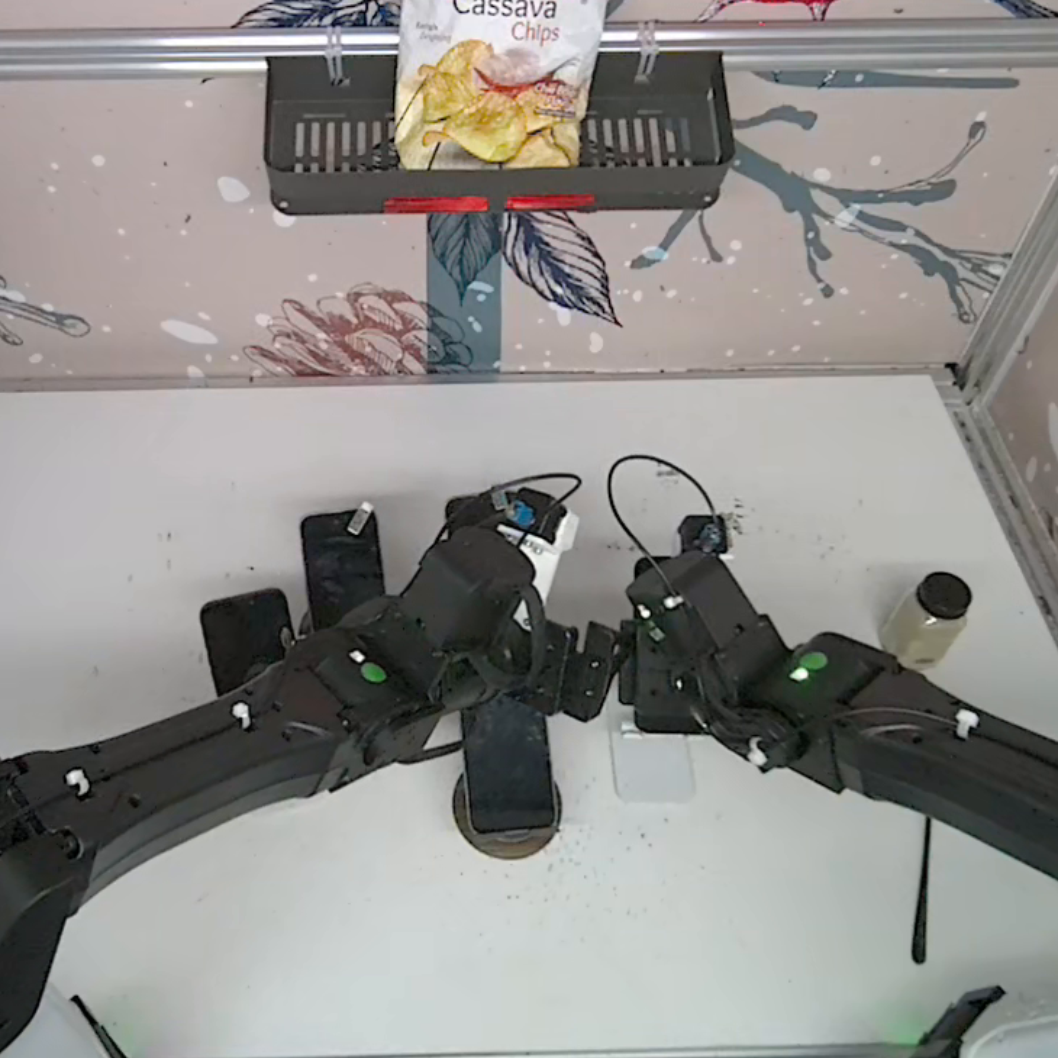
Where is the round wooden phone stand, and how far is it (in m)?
(509, 845), 0.876 m
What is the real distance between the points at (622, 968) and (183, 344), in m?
0.807
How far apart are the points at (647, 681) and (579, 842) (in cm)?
19.1
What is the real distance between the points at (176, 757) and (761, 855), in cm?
57.7
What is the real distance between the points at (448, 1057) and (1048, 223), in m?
0.990
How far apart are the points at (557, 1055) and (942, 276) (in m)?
0.901
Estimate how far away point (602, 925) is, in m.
0.847
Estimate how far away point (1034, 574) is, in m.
1.085
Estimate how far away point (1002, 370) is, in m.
1.234
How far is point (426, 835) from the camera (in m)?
0.893
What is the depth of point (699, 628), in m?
0.660
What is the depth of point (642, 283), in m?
1.193
